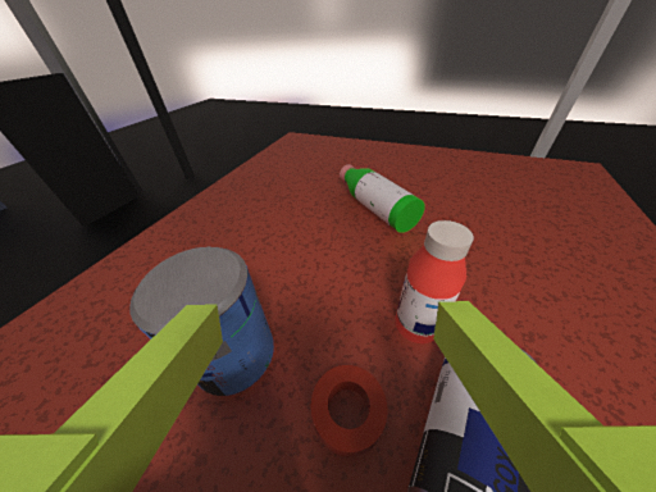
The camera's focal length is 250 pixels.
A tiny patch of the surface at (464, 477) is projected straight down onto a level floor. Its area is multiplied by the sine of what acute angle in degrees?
68
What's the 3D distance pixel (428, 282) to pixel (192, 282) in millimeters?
167
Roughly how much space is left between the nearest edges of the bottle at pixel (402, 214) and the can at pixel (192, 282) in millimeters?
209
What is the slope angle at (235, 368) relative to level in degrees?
90
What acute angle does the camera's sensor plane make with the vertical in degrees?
42
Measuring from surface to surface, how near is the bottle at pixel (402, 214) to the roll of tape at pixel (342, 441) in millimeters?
199
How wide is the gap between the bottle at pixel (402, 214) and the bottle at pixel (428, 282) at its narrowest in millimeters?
115
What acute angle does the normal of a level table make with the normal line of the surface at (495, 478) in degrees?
2
